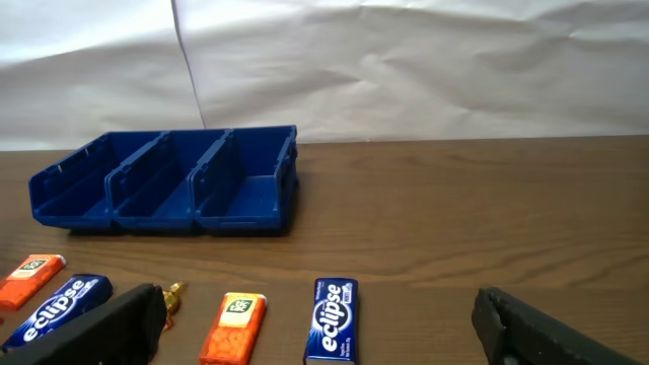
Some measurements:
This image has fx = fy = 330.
**Question:** Where along the depth axis is the white backdrop near [406, 61], counting from the camera?
[A] 10.6 inches
[B] 37.9 inches
[C] 5.6 inches
[D] 20.0 inches
**Answer:** D

**Question:** Where along the depth axis is the spot at [376, 286], counting from the camera?
[A] 12.4 inches
[B] 26.3 inches
[C] 18.1 inches
**Answer:** A

**Question:** Where along the depth axis is the spot at [556, 19], counting from the camera?
[A] 19.3 inches
[B] 38.7 inches
**Answer:** A

**Question:** Where along the depth axis is the spot at [572, 210], counting from the camera?
[A] 7.5 inches
[B] 15.7 inches
**Answer:** B

**Question:** Where along the depth axis is the spot at [631, 298], counting from the camera?
[A] 6.2 inches
[B] 3.4 inches
[C] 11.3 inches
**Answer:** C

**Question:** Where along the depth axis is the spot at [498, 216], counting from the camera?
[A] 75.2 inches
[B] 15.7 inches
[C] 26.4 inches
[D] 44.6 inches
**Answer:** B

**Question:** Please identify which of the spot at [315, 38] and the spot at [134, 305] is nearest the camera.
[A] the spot at [315, 38]
[B] the spot at [134, 305]
**Answer:** B

